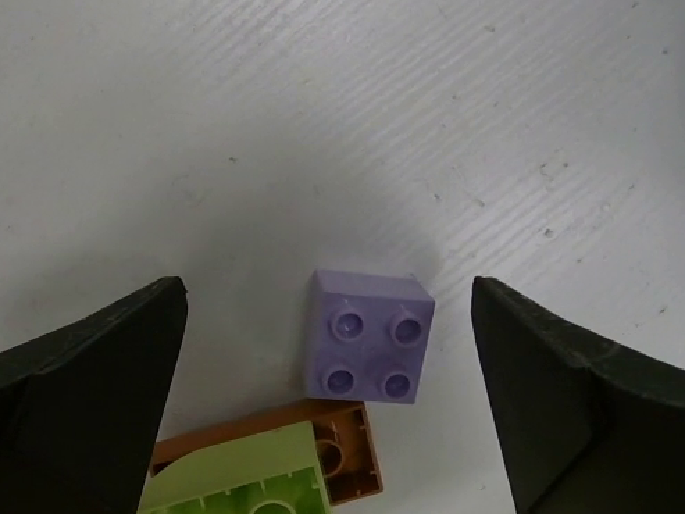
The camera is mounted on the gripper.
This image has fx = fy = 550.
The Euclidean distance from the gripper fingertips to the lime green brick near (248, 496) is 5.7 centimetres.
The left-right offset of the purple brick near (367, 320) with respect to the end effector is 1.2 centimetres to the right.
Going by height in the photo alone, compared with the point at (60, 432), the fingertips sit higher.
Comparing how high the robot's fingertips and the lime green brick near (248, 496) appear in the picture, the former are higher.
